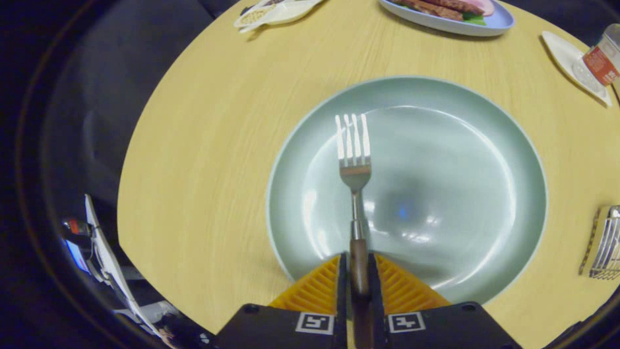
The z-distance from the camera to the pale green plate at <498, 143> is 11.5 cm.
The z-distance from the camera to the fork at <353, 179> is 15.1 cm.
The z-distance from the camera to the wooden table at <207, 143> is 21.8 cm.
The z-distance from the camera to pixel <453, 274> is 11.3 cm.
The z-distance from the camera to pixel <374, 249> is 13.8 cm.
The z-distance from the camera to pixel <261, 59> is 22.8 cm.
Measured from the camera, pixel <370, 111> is 15.7 cm away.
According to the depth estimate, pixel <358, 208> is 14.6 cm from the camera.
